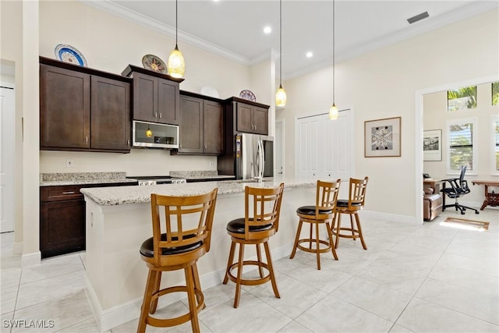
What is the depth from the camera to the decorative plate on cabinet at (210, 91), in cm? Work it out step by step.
Opposite edges: (200, 90), (219, 94)
True size parallel to the image plane: about 41.1 cm
Size in pixels = sqrt((219 - 200)^2 + (94 - 90)^2) = 19 px
Focal length: about 230 px
Distance = focal length * true size / size in pixels = 230 * 41.1 / 19 = 497.5 cm
